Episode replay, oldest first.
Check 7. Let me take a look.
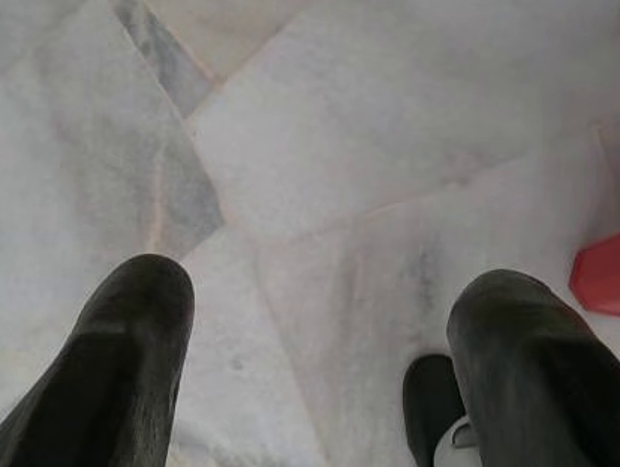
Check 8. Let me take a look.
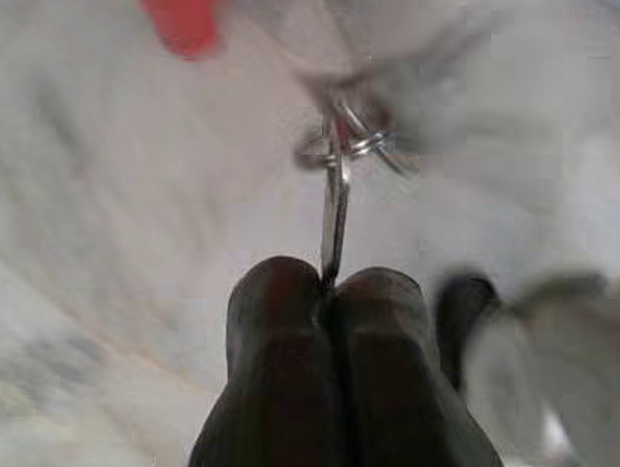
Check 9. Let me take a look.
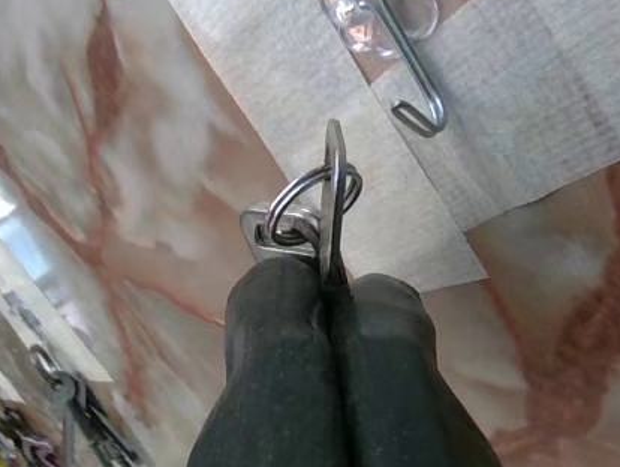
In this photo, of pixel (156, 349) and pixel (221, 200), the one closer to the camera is pixel (221, 200).
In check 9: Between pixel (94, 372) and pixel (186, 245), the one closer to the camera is pixel (186, 245).
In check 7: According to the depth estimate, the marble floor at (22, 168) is 71.2 cm from the camera.
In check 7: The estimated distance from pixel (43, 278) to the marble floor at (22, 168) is 13.5 cm.
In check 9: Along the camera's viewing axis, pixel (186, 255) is 18.5 cm out.
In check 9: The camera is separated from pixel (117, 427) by 33.2 cm.
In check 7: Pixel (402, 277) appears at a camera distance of 64.7 cm.
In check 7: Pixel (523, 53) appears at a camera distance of 66.8 cm.
